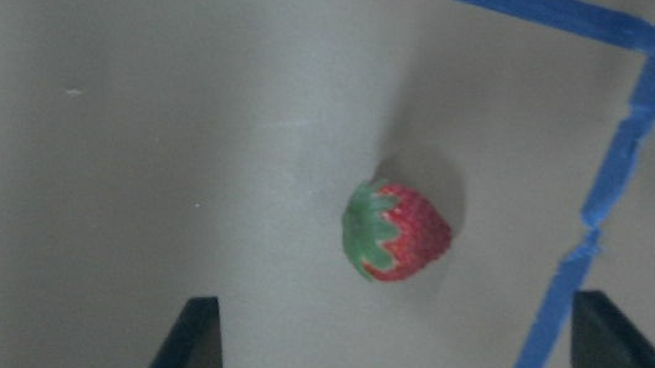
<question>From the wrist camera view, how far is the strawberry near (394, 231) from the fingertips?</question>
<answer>21 millimeters.</answer>
